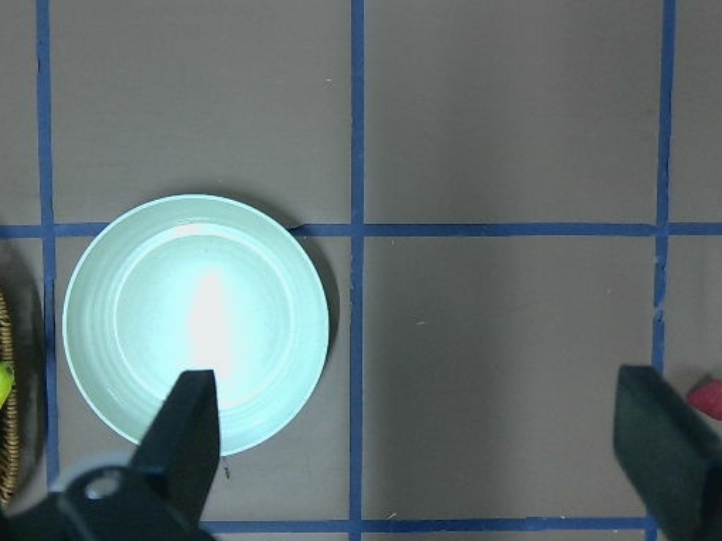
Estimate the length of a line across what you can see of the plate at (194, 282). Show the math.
Real size ≈ 19.7 cm
Edge pixels: (65, 303), (327, 341)
Size in the image = √((327 − 65)² + (341 − 303)²) = 265 px
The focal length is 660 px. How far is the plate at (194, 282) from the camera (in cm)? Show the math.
Distance = focal length × real size ÷ size in the image = 660 × 19.7 ÷ 265 = 49.1 cm
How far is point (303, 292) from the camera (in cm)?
50.5
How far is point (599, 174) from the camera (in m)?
0.52
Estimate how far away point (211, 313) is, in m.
0.51
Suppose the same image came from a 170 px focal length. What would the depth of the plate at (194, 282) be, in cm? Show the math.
Distance = focal length × real size ÷ size in the image = 170 × 19.7 ÷ 265 = 12.6 cm
